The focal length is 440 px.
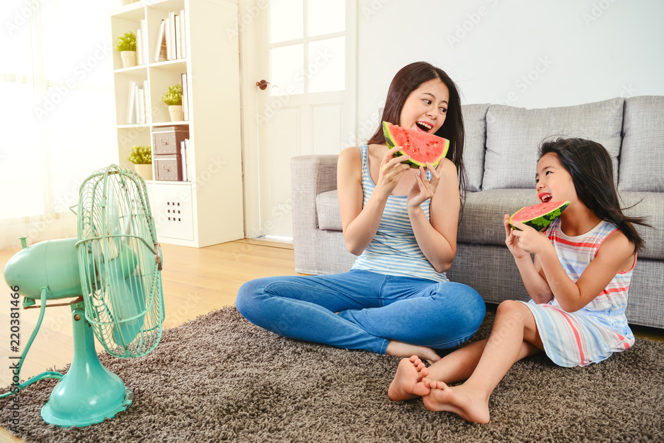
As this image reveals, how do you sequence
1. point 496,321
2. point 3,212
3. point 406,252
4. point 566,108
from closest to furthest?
1. point 496,321
2. point 406,252
3. point 566,108
4. point 3,212

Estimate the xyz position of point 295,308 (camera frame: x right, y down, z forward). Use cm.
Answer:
(-12, 28, 141)

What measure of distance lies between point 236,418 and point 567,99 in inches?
106

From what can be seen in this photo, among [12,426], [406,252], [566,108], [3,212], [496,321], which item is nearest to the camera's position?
[12,426]

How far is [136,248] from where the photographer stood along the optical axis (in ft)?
3.29

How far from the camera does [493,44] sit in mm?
2891

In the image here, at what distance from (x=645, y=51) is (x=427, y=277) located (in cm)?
212

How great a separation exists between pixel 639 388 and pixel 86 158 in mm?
4109

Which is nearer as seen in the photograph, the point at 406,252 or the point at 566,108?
the point at 406,252

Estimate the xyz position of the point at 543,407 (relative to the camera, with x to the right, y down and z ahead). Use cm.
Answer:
(53, 47, 111)

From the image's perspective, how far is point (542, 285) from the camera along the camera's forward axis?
4.50 feet

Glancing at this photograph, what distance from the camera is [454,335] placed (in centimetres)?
131

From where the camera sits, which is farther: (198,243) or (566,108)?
(198,243)

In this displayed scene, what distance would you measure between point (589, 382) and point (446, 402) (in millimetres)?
525

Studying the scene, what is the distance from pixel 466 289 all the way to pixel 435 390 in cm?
40

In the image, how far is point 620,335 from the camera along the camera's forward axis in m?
1.30

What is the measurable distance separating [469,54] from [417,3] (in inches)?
21.8

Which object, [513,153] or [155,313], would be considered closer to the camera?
[155,313]

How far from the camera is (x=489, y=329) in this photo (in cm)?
168

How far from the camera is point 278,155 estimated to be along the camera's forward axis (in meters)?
3.82

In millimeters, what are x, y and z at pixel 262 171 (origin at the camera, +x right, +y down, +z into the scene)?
(-621, -446, 3914)

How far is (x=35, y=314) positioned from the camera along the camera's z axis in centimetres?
192

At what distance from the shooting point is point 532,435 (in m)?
0.98
